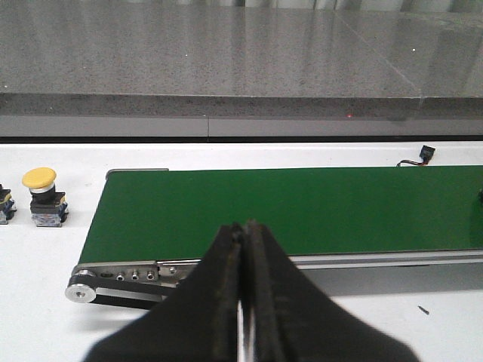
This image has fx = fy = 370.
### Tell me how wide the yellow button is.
Roughly 1.5 in

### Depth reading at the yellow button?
Roughly 18.2 in

